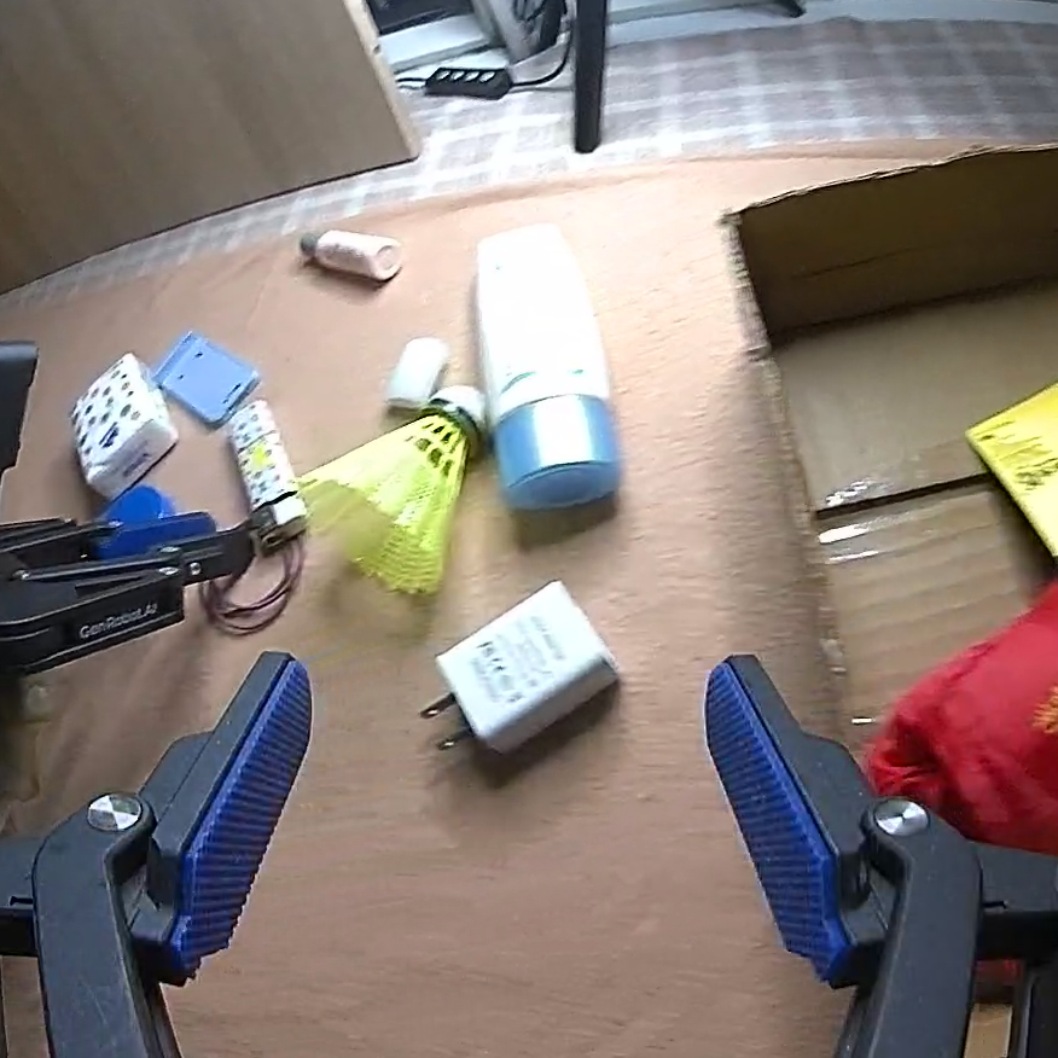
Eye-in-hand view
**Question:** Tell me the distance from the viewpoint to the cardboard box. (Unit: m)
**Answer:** I'd say 0.252 m.

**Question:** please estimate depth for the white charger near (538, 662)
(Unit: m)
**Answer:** Somewhere near 0.223 m.

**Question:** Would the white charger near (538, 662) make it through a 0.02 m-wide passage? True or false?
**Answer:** false

